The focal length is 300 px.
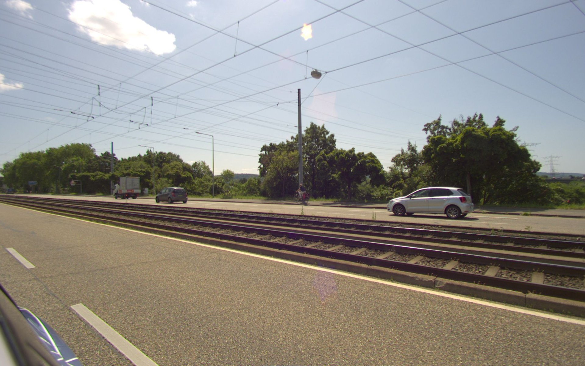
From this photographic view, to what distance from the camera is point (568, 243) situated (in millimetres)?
7391

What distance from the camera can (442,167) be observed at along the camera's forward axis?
2299 cm

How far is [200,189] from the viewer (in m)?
53.8

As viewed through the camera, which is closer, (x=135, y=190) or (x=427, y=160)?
(x=427, y=160)

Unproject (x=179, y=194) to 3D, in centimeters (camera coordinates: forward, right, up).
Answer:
(2846, -1013, -116)

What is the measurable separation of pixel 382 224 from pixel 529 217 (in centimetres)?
854

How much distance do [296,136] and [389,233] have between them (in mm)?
29015

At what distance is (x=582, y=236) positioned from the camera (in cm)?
768

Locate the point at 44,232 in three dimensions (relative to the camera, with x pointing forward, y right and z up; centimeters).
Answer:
(1048, -840, -168)

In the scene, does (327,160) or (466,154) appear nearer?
(466,154)

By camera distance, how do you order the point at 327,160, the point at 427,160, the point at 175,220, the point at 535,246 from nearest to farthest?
the point at 535,246
the point at 175,220
the point at 427,160
the point at 327,160

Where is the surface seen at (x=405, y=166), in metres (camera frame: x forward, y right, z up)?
(31.58, 12.16, 1.52)

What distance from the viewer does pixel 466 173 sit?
21.3 m

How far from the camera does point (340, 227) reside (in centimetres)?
1141

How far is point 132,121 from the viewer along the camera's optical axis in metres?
19.4

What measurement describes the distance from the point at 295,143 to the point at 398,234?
28.3 metres

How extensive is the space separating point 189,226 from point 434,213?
36.3 feet

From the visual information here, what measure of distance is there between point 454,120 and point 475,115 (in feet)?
6.98

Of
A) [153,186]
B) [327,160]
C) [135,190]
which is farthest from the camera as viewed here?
[153,186]

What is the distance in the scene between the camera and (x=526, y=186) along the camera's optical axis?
75.0 ft

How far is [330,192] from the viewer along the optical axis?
35332 mm

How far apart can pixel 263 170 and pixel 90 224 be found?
29502 mm

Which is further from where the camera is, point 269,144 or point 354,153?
point 269,144
